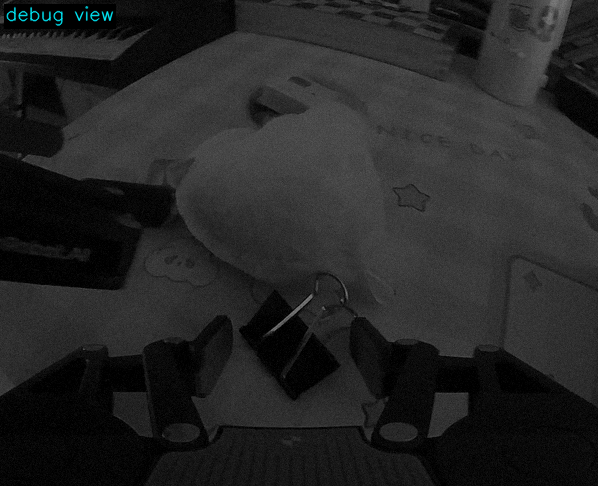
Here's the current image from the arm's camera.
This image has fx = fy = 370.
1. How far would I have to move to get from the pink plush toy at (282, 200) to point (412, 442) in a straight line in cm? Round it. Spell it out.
Eleven centimetres
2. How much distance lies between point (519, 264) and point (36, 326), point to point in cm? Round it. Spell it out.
Twenty-nine centimetres
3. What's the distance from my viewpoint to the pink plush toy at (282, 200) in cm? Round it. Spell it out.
Fifteen centimetres
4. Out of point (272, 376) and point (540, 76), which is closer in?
Point (272, 376)
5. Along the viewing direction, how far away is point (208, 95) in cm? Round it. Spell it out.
Thirty-two centimetres
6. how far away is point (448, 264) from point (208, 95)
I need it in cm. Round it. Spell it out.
Twenty-six centimetres
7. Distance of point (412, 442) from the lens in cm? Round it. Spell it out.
Six centimetres
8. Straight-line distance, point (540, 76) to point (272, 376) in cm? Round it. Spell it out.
Forty-three centimetres
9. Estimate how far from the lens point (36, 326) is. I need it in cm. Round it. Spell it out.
Sixteen centimetres
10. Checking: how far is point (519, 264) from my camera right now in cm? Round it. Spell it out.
Twenty-one centimetres
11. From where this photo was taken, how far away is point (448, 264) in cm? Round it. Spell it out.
Twenty-one centimetres
